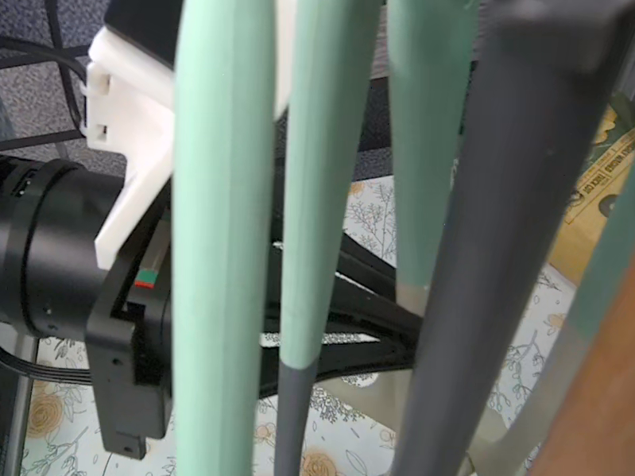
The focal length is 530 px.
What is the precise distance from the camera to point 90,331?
0.127m

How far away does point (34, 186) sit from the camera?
6.15 inches

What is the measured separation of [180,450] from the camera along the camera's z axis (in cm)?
6.7

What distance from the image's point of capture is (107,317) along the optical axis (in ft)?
0.422

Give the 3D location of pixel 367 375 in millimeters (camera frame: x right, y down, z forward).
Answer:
(14, 41, 182)

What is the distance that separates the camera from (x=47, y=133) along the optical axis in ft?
1.796

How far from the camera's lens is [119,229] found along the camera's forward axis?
0.138 metres

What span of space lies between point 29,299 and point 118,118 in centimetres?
6.7

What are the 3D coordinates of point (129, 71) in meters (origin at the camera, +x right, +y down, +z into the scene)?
(-0.043, -0.036, 0.114)

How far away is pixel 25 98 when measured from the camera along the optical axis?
0.515m

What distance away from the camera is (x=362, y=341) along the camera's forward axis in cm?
18.1

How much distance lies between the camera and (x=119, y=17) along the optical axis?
108 millimetres

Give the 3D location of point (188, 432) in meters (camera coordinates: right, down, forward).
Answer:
(-0.016, 0.023, 0.065)
